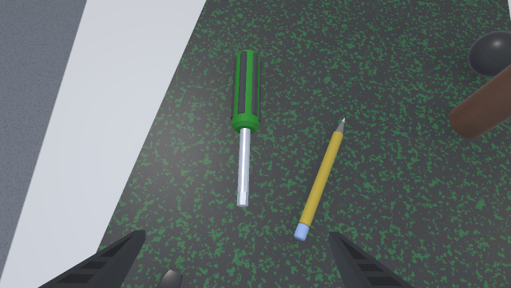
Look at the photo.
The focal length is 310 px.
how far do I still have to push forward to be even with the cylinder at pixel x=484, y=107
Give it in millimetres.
around 143 millimetres
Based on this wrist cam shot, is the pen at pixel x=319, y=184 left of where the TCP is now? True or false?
false
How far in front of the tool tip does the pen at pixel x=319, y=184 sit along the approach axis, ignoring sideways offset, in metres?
around 0.124 metres
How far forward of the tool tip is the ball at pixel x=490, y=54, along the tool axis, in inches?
around 7.3 inches
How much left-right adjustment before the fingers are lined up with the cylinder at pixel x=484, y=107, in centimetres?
right by 19.3 centimetres
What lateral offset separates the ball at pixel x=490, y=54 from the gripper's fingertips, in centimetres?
right by 22.3 centimetres
